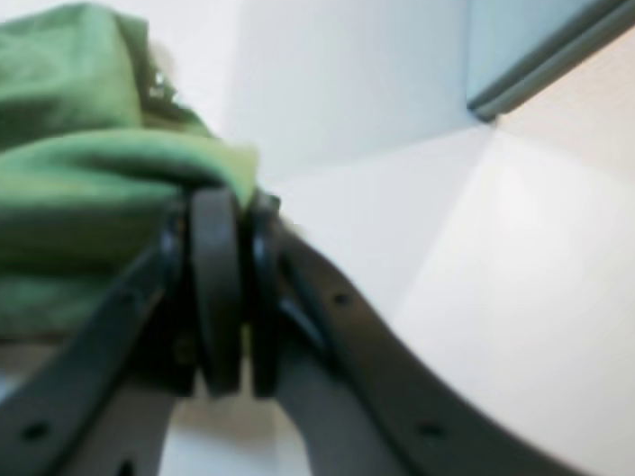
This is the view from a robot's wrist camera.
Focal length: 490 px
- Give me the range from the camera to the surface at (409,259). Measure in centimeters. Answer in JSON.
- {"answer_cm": 29.8}
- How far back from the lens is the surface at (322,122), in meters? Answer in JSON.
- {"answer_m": 0.301}
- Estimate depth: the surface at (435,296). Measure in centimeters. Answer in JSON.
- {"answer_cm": 29.9}
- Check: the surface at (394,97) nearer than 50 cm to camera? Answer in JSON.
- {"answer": true}
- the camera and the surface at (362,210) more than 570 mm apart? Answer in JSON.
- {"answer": false}
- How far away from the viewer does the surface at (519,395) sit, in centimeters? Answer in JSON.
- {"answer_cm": 30.1}
